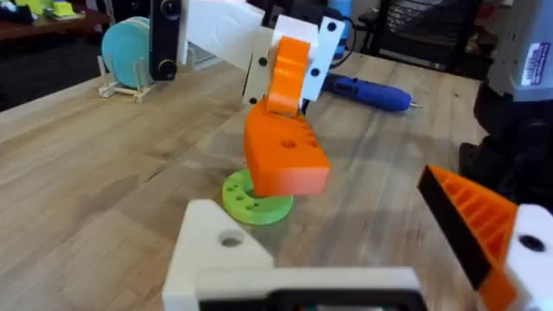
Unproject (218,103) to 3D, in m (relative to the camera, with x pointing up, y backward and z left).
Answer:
(0.106, -0.605, 0.108)

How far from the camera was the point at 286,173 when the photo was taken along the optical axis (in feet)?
0.499

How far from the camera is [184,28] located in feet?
1.054

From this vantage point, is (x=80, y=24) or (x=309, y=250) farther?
(x=80, y=24)

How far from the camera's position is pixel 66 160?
434mm

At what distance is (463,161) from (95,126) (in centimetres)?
59.1

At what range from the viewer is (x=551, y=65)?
0.322m

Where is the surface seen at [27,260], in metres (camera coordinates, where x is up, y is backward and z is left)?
(-0.100, -0.309, 0.243)

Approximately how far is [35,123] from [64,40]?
127.01 inches

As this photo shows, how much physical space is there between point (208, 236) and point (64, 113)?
0.547 meters

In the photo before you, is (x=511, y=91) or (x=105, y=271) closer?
(x=105, y=271)

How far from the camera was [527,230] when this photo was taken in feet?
0.361

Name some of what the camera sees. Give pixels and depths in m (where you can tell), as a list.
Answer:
- disc (254,201)
- holder (216,250): 0.101 m
- orange wedge (285,155): 0.158 m

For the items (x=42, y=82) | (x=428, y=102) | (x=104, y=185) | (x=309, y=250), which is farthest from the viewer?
(x=42, y=82)

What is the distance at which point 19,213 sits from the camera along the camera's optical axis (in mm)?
354

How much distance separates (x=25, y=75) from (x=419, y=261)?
294.6 cm

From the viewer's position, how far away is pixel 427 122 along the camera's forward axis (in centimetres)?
61.9

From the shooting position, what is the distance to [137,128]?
0.512 metres
